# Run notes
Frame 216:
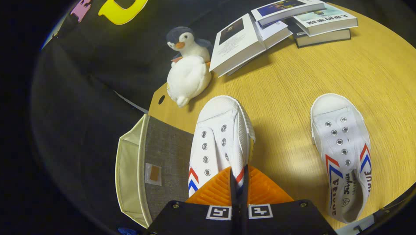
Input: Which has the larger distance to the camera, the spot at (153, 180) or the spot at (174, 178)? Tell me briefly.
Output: The more distant is the spot at (174, 178).
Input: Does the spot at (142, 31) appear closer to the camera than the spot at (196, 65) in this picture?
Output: No
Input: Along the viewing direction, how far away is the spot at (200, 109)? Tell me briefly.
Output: About 455 mm from the camera.
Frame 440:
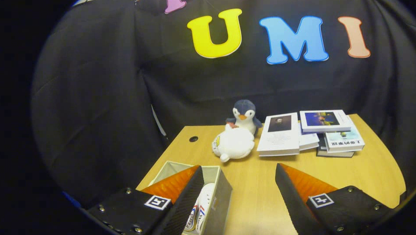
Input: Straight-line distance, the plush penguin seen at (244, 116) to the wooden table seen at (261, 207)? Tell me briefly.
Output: Looks like 431 mm.
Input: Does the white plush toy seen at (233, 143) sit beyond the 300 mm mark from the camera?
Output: Yes
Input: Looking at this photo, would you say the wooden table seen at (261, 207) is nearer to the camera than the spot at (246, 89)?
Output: Yes
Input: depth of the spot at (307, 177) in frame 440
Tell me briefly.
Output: It's about 95 mm away.
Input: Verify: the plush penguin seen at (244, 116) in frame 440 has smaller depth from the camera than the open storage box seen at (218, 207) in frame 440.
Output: No
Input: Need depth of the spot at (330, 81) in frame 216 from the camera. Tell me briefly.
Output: That's 201 mm.
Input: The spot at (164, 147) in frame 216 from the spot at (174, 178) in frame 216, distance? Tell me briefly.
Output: It's about 69 mm.
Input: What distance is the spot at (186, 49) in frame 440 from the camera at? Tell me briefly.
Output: Estimated at 785 mm.
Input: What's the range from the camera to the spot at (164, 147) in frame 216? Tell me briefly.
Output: 265 mm, roughly.
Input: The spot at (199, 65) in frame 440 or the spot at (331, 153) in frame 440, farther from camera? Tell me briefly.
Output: Farther: the spot at (199, 65) in frame 440
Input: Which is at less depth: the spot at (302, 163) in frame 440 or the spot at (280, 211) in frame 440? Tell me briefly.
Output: It looks like the spot at (280, 211) in frame 440 is nearer.
